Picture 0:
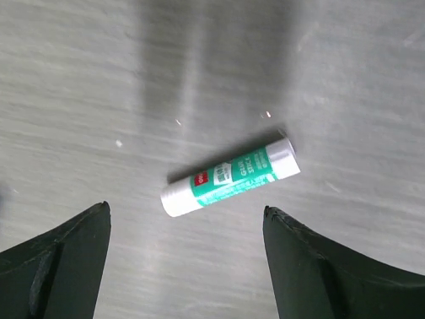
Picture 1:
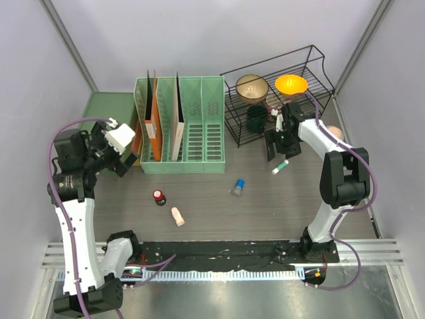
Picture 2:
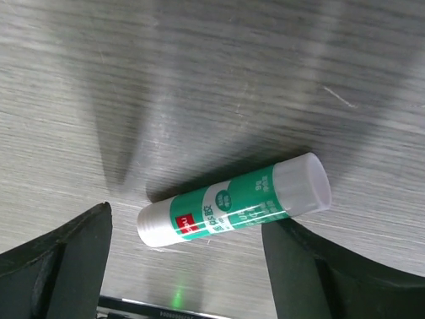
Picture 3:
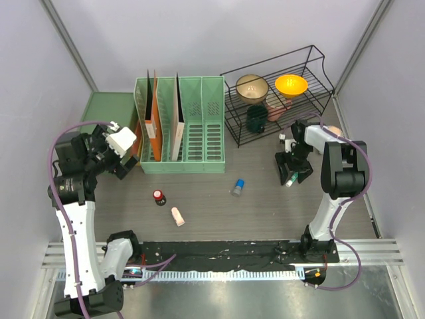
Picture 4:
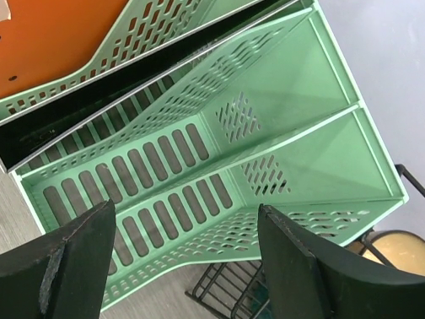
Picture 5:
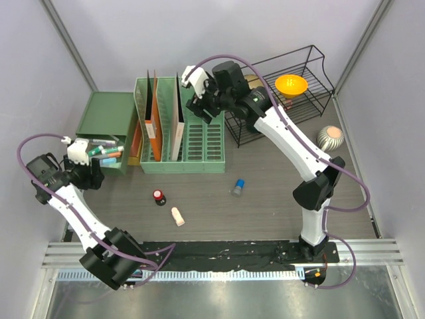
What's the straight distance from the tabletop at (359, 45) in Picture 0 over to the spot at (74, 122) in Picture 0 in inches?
6.1 in
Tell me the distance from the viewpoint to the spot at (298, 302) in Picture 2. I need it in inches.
3.8 in
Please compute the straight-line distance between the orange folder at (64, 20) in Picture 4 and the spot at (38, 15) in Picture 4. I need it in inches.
1.1 in
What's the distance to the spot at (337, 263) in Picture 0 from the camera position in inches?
3.2 in
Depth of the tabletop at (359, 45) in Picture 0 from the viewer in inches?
6.3 in
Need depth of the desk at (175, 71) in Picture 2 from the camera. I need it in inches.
3.7 in
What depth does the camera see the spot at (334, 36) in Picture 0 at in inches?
6.2 in
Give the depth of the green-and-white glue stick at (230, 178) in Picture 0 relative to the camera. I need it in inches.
7.3 in
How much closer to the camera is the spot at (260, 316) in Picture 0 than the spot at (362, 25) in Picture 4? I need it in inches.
6.8 in
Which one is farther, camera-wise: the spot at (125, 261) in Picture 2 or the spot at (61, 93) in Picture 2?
The spot at (125, 261) in Picture 2
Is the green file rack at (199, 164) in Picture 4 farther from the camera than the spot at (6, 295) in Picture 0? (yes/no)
Yes
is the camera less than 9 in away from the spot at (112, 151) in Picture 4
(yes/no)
No
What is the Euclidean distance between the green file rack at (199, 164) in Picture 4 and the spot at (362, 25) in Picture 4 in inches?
11.2 in
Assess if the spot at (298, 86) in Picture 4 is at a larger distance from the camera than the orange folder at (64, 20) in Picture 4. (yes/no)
Yes
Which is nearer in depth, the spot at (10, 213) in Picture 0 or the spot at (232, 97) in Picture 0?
The spot at (232, 97) in Picture 0
